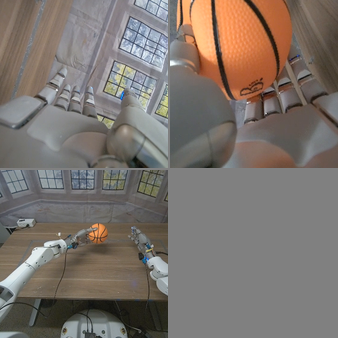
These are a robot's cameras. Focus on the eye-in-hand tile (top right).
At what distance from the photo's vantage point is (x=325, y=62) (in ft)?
0.87

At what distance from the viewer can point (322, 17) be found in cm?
27.7

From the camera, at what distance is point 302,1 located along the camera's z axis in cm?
36.2

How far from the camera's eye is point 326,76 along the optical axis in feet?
0.86

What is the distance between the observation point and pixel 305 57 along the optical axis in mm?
339

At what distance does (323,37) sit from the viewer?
27.3 centimetres

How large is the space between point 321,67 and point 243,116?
33.7 cm

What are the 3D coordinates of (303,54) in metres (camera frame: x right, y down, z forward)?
(0.129, -0.071, 0.353)

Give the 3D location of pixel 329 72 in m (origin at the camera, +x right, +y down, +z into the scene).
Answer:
(0.142, -0.020, 0.254)

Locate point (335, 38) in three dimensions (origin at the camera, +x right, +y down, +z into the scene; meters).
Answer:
(0.146, -0.074, 0.240)

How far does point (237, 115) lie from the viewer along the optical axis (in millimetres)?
523

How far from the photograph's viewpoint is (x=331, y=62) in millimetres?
251

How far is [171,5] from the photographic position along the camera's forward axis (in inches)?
30.96
